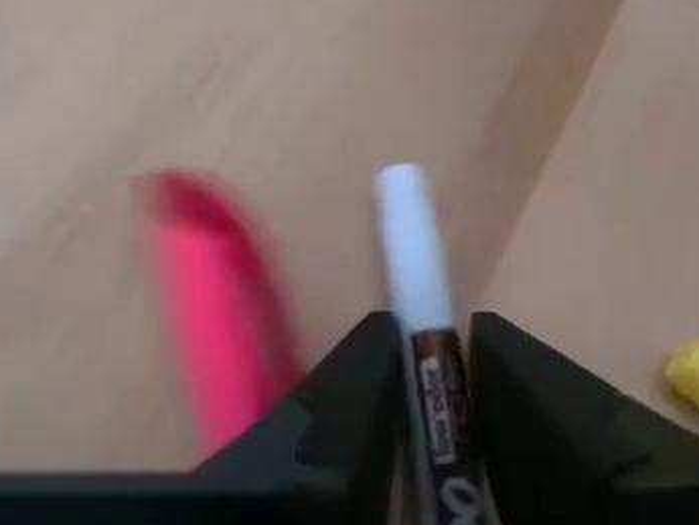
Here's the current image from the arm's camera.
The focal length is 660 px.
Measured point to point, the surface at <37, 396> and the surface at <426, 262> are 59 mm apart.
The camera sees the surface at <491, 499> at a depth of 95 mm.
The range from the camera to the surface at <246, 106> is 117 mm.
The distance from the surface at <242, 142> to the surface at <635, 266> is 73 mm.
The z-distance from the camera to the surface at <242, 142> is 115 mm.
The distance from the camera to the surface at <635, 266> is 114 mm.
